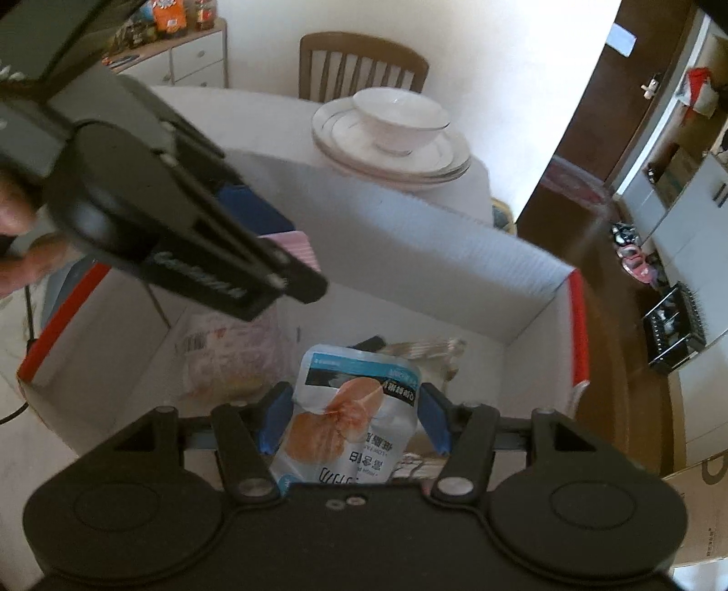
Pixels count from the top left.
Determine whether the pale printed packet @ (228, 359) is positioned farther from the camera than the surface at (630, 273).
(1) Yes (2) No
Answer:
2
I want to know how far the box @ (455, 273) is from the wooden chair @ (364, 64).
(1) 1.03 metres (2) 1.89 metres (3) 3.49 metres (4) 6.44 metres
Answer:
1
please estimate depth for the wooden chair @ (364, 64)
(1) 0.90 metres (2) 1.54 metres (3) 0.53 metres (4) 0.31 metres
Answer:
1
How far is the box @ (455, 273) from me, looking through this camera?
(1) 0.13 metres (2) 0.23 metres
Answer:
2
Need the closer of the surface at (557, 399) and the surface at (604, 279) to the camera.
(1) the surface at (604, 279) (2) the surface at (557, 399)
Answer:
2
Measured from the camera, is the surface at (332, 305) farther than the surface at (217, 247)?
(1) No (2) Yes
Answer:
2
